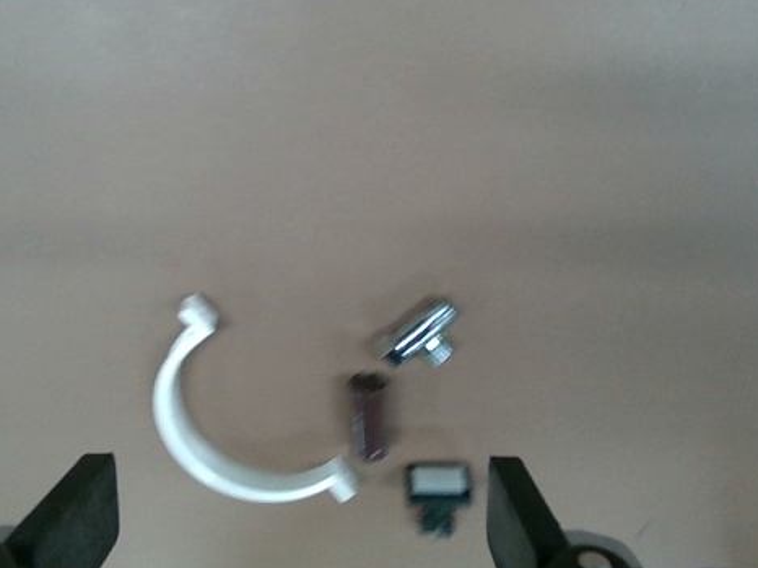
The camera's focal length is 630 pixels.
If a strip of tape covers one side edge of the picture far enough to hide the brown cylinder at (366, 384) but not the white curved clip, which edge is it on: right or left?
a: left
b: right
b: right
Listing them right to left as the camera sees them, which should I name first, the brown cylinder at (366, 384) or the white curved clip?
a: the brown cylinder
b: the white curved clip
a: the brown cylinder
Printing this photo line by line beginning at the top, would the white curved clip start printing earlier than the brown cylinder at (366, 384)?
a: no
b: yes
a: no
